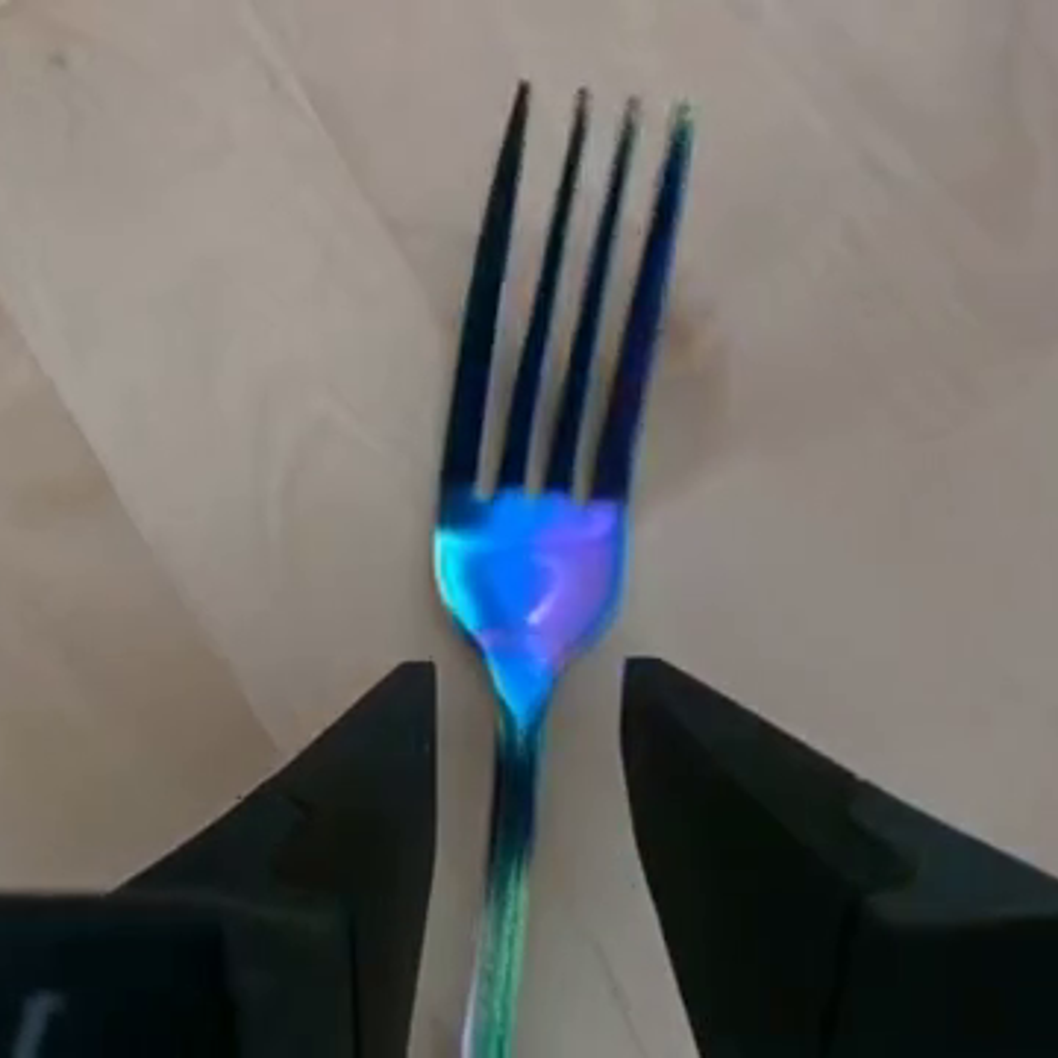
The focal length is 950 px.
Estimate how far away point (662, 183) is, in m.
0.122
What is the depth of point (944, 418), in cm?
13.1
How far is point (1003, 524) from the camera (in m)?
0.131
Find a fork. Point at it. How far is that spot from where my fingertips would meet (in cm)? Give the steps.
Where the fingertips would meet: pixel (525, 694), depth ≈ 10.9 cm
Fork: pixel (530, 539), depth ≈ 11.9 cm
Forward = object depth - fingertip depth = 11.9 - 10.9 = 1.0 cm
Right of the fingertips ≈ 0.2 cm
Down from the fingertips ≈ -1.8 cm
Distance = √(forward² + right² + down²) = √(1.0² + 0.2² + (-1.8)²) = 2.1 cm
